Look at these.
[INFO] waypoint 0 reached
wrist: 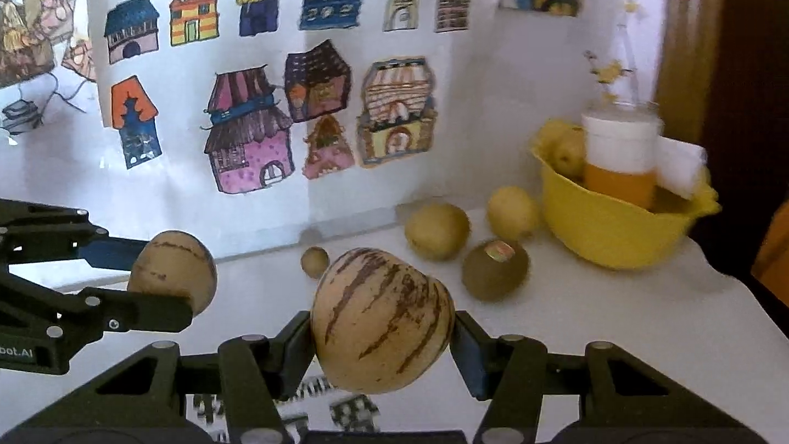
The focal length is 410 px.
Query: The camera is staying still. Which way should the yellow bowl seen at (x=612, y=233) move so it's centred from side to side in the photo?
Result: Left.
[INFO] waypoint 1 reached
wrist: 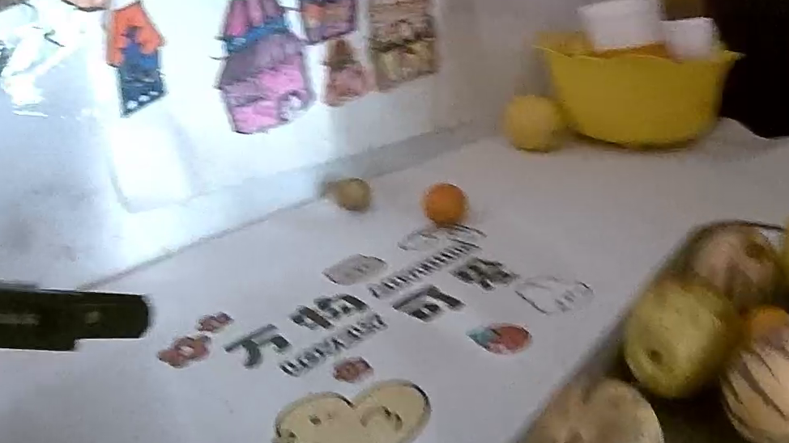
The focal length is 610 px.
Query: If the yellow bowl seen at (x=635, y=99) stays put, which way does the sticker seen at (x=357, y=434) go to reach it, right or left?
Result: Right.
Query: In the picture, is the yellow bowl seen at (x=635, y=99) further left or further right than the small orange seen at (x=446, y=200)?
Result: Right.
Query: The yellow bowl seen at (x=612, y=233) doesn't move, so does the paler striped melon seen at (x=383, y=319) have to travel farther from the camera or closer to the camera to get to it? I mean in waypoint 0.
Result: Farther.
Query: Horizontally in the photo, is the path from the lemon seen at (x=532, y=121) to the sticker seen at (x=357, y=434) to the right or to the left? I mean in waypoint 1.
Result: Left.
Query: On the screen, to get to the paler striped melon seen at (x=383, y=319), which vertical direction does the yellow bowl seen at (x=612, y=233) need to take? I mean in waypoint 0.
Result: Down.
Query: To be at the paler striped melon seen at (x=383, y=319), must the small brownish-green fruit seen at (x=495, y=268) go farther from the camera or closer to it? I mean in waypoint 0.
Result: Closer.
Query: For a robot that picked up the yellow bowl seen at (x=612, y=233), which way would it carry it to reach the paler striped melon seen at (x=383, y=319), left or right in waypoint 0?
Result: Left.
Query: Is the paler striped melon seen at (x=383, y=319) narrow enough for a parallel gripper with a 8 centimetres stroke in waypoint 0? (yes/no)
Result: Yes.
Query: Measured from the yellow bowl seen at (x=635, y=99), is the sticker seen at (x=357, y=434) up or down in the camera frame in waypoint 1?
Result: Down.
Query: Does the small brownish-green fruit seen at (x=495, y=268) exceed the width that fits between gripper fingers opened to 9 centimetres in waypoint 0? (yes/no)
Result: No.
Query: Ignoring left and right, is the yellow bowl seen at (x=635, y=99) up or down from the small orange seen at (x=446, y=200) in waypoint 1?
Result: Up.
